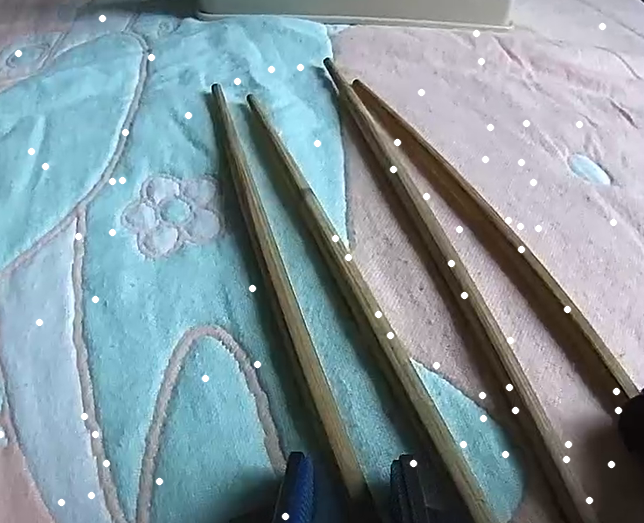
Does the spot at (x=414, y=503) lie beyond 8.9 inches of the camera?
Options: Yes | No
No
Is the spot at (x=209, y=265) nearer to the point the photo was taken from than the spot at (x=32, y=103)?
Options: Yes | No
Yes
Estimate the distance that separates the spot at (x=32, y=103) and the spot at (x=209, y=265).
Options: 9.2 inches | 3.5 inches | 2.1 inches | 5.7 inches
5.7 inches
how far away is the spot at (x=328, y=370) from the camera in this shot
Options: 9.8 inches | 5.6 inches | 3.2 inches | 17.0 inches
5.6 inches
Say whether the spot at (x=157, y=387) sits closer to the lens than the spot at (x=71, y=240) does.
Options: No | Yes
Yes
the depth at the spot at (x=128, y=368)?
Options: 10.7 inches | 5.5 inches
5.5 inches
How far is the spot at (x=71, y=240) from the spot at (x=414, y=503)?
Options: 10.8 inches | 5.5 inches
5.5 inches
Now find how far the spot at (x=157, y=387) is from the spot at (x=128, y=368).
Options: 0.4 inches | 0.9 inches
0.4 inches
